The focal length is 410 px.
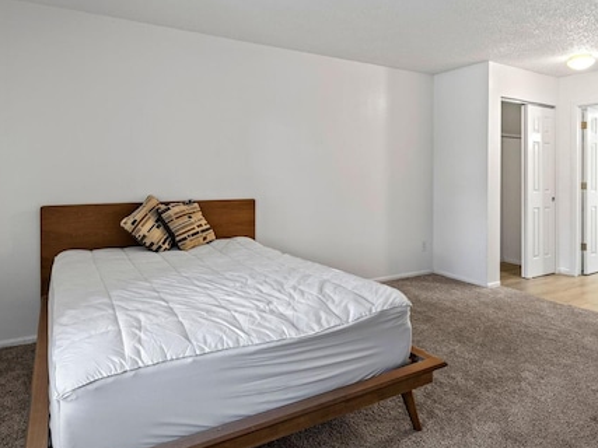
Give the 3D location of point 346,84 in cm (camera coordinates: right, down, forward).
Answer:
(50, -149, 426)

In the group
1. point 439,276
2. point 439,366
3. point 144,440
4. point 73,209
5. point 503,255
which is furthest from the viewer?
point 503,255

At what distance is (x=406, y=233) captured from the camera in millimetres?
4848

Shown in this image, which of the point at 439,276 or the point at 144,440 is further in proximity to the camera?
the point at 439,276

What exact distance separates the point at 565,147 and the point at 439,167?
152 centimetres

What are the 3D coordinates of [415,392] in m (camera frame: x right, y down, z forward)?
(0.64, 0.92, 2.34)

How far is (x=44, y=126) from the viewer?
286 centimetres

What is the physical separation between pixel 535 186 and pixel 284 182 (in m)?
3.03

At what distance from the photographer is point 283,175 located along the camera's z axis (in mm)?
3958

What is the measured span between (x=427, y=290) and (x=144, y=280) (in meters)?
3.04

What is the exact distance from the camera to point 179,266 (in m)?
2.54

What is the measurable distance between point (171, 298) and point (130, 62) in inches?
86.3

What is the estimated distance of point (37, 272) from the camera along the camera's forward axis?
2.94 metres

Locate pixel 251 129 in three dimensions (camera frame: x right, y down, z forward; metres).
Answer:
(-0.45, -0.88, 3.73)

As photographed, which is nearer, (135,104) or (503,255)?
(135,104)

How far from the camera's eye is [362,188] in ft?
14.7

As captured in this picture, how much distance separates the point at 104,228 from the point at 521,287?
4.18m

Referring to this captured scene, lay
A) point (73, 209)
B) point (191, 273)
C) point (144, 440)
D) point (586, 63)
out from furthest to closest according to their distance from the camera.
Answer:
point (586, 63) → point (73, 209) → point (191, 273) → point (144, 440)

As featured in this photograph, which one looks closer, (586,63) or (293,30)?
(293,30)

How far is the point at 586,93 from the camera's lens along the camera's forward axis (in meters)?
4.65

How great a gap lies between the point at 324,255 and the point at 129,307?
2731mm

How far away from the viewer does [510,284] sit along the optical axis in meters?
4.63

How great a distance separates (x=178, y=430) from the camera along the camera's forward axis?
1383 mm
